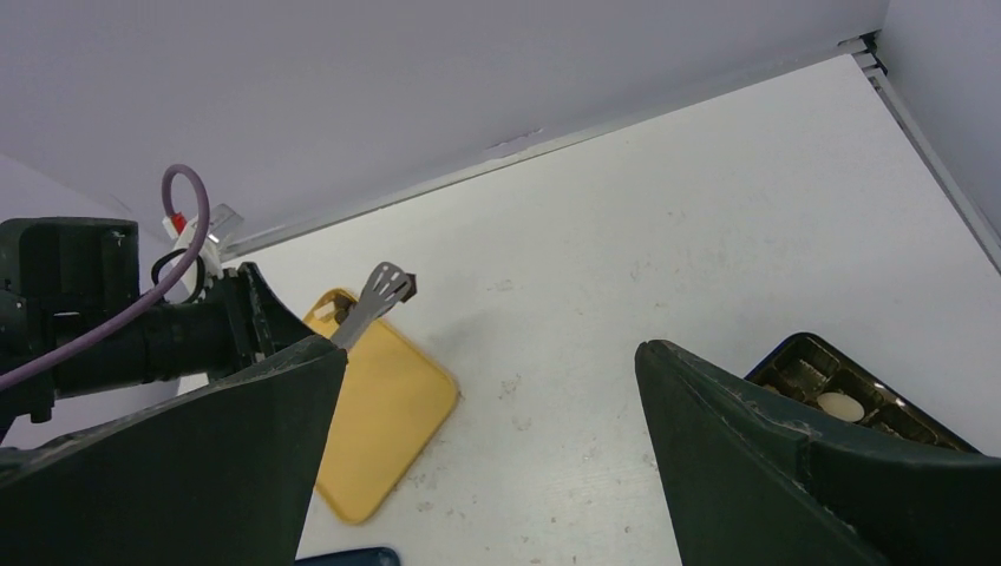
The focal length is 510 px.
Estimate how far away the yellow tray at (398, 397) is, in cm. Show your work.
Real size ≈ 22.1 cm
Edge pixels: (319, 491), (421, 353)
Apparent size = √((421 − 319)² + (491 − 353)²) = 172 px
Distance from the camera = focal length × real size ÷ apparent size = 510 × 22.1 ÷ 172 = 65.5 cm
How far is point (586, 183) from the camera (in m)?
0.730
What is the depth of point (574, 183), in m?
0.738
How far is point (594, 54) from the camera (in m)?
0.686
